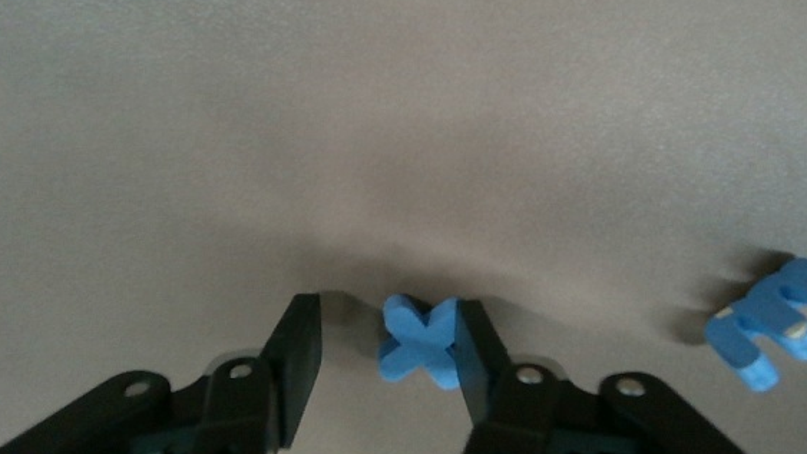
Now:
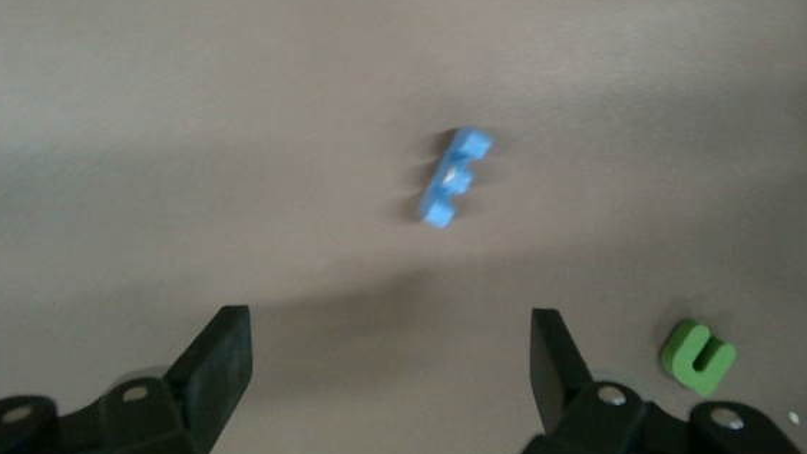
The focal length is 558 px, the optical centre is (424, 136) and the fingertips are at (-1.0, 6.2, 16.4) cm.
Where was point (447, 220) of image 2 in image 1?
[767, 385]
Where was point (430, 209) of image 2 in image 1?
[751, 363]
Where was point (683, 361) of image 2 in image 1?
out of view
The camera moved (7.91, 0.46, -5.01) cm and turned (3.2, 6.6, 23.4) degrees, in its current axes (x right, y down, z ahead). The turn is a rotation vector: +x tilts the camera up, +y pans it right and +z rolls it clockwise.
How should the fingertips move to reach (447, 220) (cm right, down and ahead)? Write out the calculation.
In image 1: (767, 385)
Lens distortion: small
Corrected for the turn = (767, 385) rotated by (-3.2, -6.6, -23.4) degrees = (762, 266)
Shift in x = 762 - 447 = 315 px
Pixels from centre = 762 - 424 = 338 px
Depth = (focal length * move right - pixels from centre * move ahead) / shift = (558 * 7.91 - 338 * (-5.01)) / 315 = (4413.78 - (-1693.38)) / 315 = 6107.16 / 315 = 19.4 cm
Right of the camera = (x - centre x) * depth / focal length = (447 - 424) * 19.4 / 558 = 0.8 cm
Down from the camera = (y - centre y) * depth / focal length = (220 - 136) * 19.4 / 558 = 2.9 cm
From the fingertips = (right, down, depth) - fingertips = (0.8, 2.9, 19.4) - (-1.0, 6.2, 16.4) = (1.8, -3.3, 3.0) cm
Between the fingers? no
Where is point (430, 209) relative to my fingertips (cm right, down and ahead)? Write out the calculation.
In image 1: (751, 363)
Lens distortion: small
Corrected for the turn = (751, 363) rotated by (-3.2, -6.6, -23.4) degrees = (740, 253)
Shift in x = 740 - 430 = 310 px
Pixels from centre = 740 - 424 = 316 px
Depth = (focal length * move right - pixels from centre * move ahead) / shift = (558 * 7.91 - 316 * (-5.01)) / 310 = (4413.78 - (-1583.16)) / 310 = 5996.94 / 310 = 19.3 cm
Right of the camera = (x - centre x) * depth / focal length = (430 - 424) * 19.3 / 558 = 0.2 cm
Down from the camera = (y - centre y) * depth / focal length = (209 - 136) * 19.3 / 558 = 2.5 cm
From the fingertips = (right, down, depth) - fingertips = (0.2, 2.5, 19.3) - (-1.0, 6.2, 16.4) = (1.2, -3.7, 2.9) cm
Between the fingers? no
